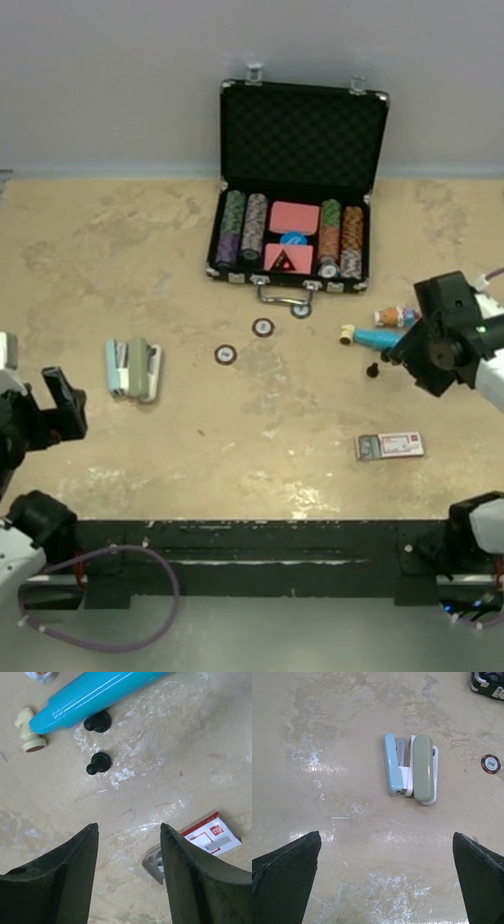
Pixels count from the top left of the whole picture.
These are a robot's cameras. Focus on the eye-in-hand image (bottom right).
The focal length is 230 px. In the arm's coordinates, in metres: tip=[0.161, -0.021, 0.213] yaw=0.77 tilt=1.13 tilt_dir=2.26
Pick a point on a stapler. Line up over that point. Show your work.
Stapler: at (411, 769)
Spot straight below the gripper: (369, 852)
Gap right in the image ≈ 0.060 m
Gap up in the image ≈ 0.127 m
Image right, in the arm's axes = (cos(yaw), sin(yaw)) = (cos(0.77), sin(0.77)) = (0.718, 0.696)
Image up, in the arm's axes = (-sin(yaw), cos(yaw)) = (-0.696, 0.718)
Move = gap right · image right + gap up · image up = 0.060 · (0.718, 0.696) + 0.127 · (-0.696, 0.718) = (-0.045, 0.133) m
Goal = tip + move = (0.161, -0.021) + (-0.045, 0.133) = (0.116, 0.112) m
Distance to move = √((-0.045)² + 0.133²) = 0.140 m
Lined up to begin with (within 0.02 m)? 0.140 ≥ 0.02, so no
